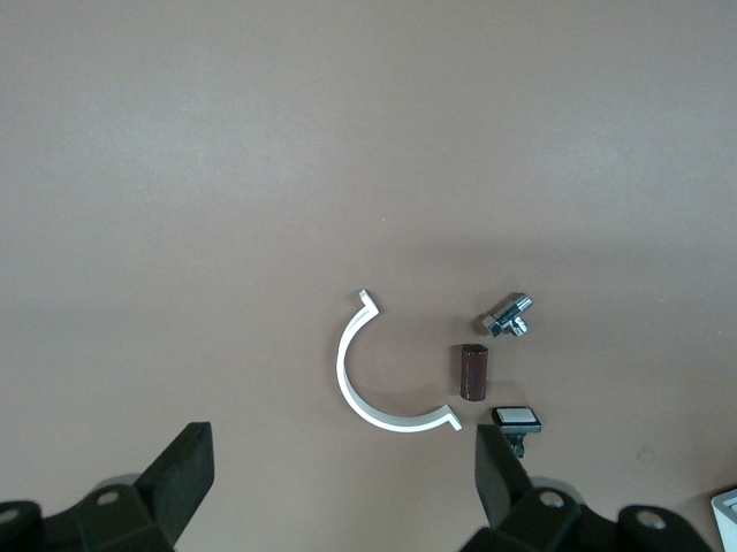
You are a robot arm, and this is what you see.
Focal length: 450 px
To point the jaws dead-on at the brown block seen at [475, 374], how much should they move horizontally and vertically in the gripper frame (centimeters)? Right 12.8 centimeters, down 7.5 centimeters.
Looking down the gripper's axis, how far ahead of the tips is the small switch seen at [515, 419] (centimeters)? About 35.1 centimeters.
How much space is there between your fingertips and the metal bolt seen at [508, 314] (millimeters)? About 380 millimeters.
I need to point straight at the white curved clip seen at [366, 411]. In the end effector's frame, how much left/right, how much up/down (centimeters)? Right 0.3 centimeters, down 12.3 centimeters.
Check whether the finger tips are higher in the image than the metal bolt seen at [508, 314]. No.
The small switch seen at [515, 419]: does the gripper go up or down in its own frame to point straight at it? Down.
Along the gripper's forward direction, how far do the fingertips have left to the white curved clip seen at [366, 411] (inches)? About 13.9 inches.
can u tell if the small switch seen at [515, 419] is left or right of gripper Right.
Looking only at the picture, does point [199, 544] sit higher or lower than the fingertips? Lower.
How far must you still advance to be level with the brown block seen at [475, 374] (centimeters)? About 34.2 centimeters.
